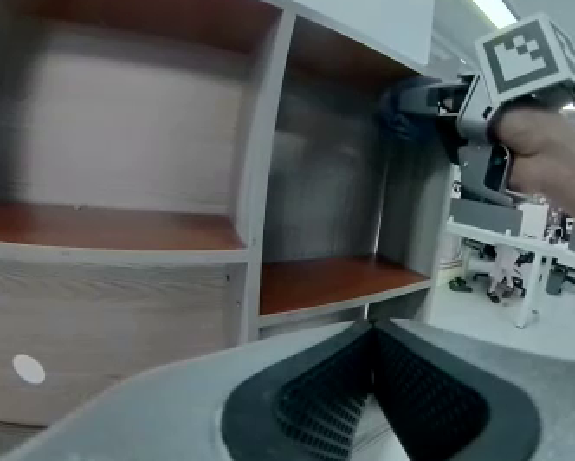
### So which is further, the point at x=484, y=229 or the point at x=245, y=238?
I'd go with the point at x=484, y=229.

### Compute the depth of the point at x=186, y=153 in camera coordinates.
30.9 centimetres, roughly.

### Next: the point at x=461, y=278 or the point at x=374, y=167, which is closer to the camera?
Should be the point at x=374, y=167.

### Can you tell if the point at x=385, y=52 is more than 10 centimetres away from the camera? True or false?
True.

### What's the z-distance of the point at x=319, y=182 from the camera?
Close to 38.9 centimetres.

